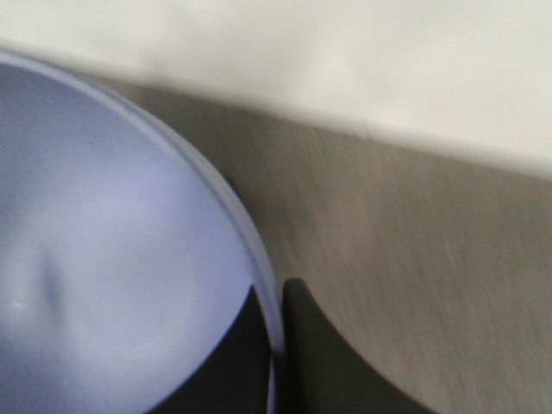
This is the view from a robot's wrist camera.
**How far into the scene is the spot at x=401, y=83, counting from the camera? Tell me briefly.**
Around 37.8 cm.

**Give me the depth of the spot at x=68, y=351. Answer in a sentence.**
It's about 15.3 cm away.

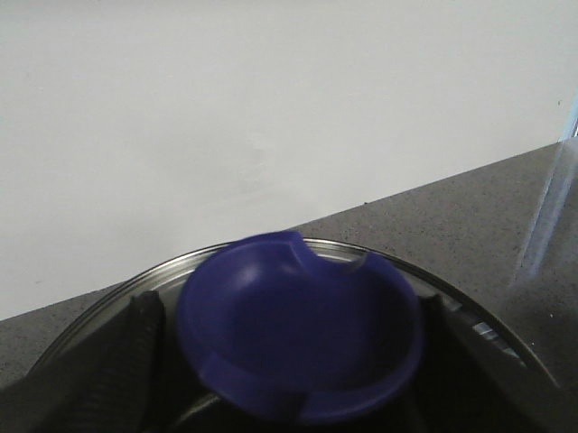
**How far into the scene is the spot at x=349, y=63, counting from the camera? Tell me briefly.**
Around 41.1 cm.

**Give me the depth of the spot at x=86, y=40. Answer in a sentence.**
It's about 29.6 cm away.

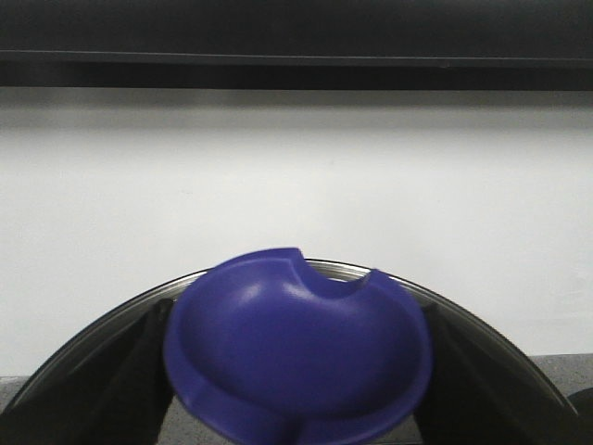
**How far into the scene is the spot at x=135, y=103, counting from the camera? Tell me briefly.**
Around 36.7 cm.

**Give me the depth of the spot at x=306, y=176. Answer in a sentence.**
It's about 40.4 cm away.

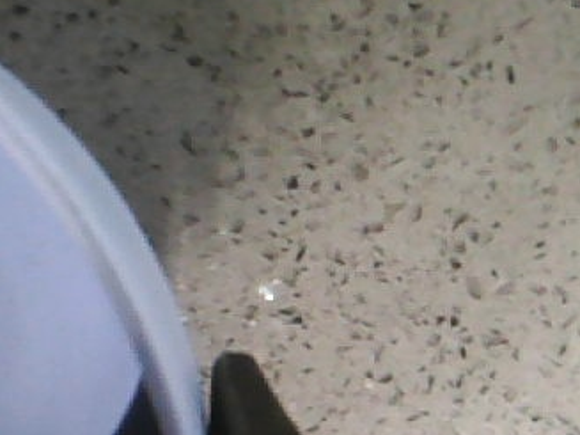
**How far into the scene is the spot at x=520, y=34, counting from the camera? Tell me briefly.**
Around 15.6 cm.

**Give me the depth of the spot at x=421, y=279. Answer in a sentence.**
It's about 16.4 cm away.

